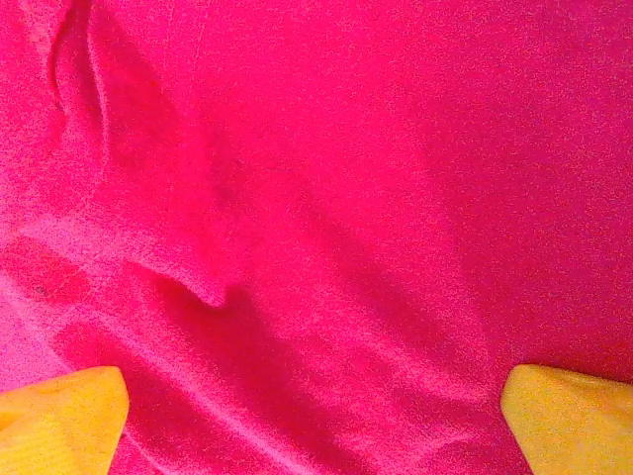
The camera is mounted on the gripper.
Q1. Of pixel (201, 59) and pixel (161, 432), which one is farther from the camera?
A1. Pixel (161, 432) is the farther one.

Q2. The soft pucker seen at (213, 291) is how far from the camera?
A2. 10.2 centimetres from the camera.

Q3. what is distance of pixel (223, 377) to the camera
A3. 10.4 centimetres or so.

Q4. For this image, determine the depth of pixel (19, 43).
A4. It's about 9.5 centimetres away.

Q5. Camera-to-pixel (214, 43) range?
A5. Its depth is about 8.3 centimetres.

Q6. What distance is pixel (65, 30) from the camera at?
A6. That's 9.1 centimetres.

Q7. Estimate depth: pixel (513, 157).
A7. Estimated at 7.1 centimetres.

